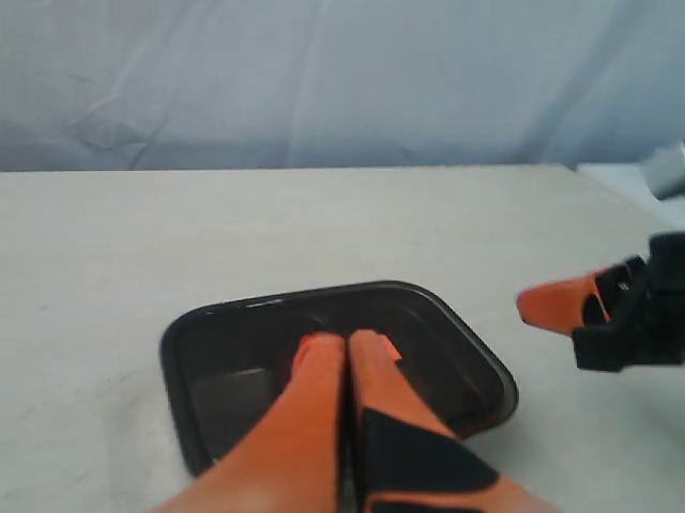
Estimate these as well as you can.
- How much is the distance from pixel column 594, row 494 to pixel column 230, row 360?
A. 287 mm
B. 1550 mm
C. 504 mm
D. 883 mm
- A
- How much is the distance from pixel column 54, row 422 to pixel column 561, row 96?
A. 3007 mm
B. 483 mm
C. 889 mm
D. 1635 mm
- C
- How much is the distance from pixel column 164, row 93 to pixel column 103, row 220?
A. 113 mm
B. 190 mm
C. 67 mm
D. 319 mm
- B
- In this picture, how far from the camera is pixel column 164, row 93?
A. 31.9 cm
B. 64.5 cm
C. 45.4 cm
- B
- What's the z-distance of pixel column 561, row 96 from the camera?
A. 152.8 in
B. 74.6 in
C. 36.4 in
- C
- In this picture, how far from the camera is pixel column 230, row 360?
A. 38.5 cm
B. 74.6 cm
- A
